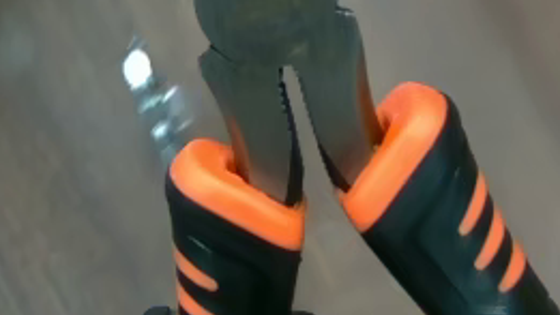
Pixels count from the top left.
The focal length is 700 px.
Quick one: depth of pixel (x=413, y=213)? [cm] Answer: 7.5 cm
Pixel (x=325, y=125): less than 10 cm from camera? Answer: yep
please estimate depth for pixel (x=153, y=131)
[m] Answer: 0.165 m
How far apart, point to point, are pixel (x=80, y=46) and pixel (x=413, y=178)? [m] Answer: 0.109 m
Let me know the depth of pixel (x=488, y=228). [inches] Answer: 3.0 in
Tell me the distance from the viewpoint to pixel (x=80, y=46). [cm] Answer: 16.1 cm
